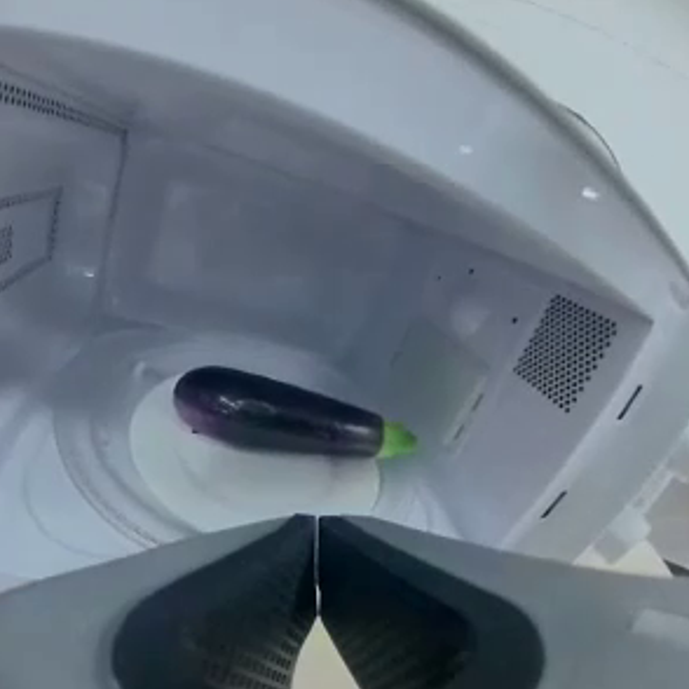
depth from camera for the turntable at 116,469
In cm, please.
16.8 centimeters
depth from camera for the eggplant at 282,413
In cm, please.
20.0 centimeters
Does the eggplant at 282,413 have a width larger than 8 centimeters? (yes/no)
no
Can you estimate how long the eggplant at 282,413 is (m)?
0.148 meters
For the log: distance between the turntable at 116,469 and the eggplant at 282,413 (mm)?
97 millimeters
